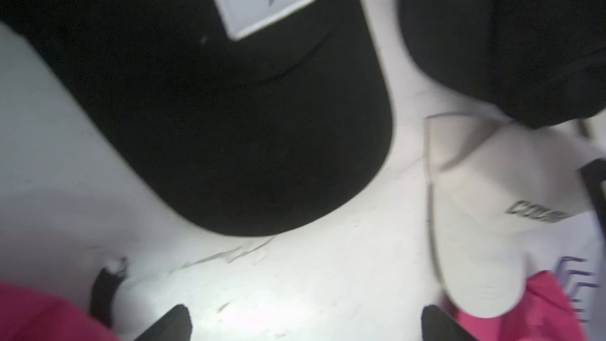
To set a sponge in the opposite half of the image from the pink cap at 543,327, should the robot put it in the right or left half?
Answer:
left
A person stands across from the camera looking straight at it. To that person, is the patch cap at 250,143 on the left or right side of the pink cap at 543,327?
Answer:
right
A graduated filter darkens the photo progressively toward its top edge. Which of the patch cap at 250,143 or the pink cap at 543,327 gets darkened more?
Answer:
the patch cap
